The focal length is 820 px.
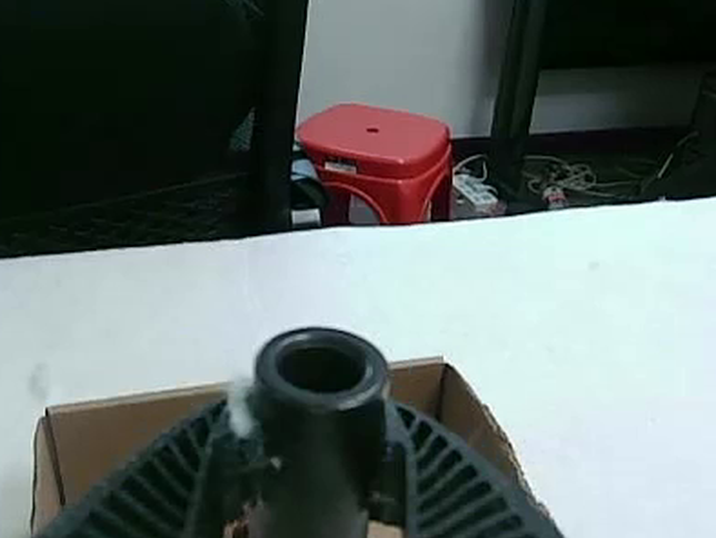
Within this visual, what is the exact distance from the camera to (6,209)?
64.0 centimetres

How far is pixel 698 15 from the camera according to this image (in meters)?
1.93

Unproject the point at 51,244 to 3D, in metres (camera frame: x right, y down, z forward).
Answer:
(-0.255, -0.020, 0.680)

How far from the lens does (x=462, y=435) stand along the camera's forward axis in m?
0.31

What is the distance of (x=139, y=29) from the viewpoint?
1.891 ft

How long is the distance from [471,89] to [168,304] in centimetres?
177.5

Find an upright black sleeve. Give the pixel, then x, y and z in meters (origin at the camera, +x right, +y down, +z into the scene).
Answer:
[322, 440], at (-0.005, 0.024, 0.112)

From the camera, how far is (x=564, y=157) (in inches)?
85.92

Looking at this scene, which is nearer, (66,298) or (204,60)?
(66,298)

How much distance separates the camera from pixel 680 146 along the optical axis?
6.554 feet

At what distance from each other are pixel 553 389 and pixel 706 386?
0.244 ft

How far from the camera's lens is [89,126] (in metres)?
0.62

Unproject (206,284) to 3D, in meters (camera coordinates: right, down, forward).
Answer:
(-0.084, 0.009, 0.453)

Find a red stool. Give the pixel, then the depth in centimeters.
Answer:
[371,160], 131.8 centimeters

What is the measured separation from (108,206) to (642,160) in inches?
70.44

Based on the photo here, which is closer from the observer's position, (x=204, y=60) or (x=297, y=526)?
(x=297, y=526)

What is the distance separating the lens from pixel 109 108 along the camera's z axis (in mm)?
617

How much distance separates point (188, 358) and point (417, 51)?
1747mm

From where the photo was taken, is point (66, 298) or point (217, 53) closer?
point (66, 298)
